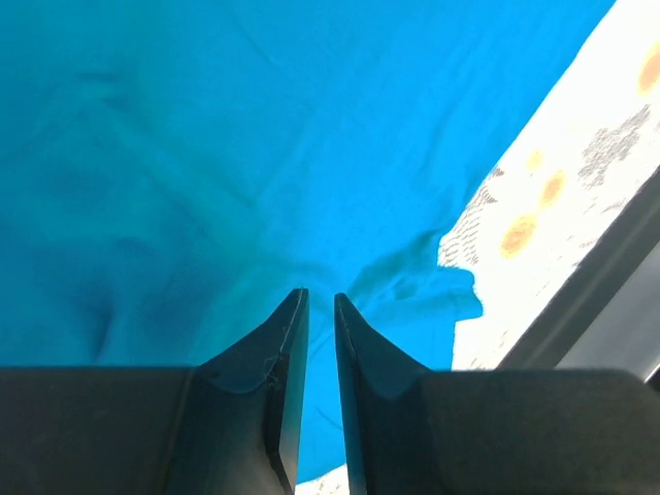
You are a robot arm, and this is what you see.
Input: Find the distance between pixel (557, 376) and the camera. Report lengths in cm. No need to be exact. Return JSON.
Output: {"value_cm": 3}
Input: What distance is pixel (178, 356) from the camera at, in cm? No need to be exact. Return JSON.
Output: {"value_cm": 19}
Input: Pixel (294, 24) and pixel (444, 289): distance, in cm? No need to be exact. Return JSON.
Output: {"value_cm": 18}
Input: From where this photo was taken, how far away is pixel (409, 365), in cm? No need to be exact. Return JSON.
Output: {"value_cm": 8}
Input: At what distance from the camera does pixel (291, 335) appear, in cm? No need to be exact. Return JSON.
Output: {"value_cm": 10}
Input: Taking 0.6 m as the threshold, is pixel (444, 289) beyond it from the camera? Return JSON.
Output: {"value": false}
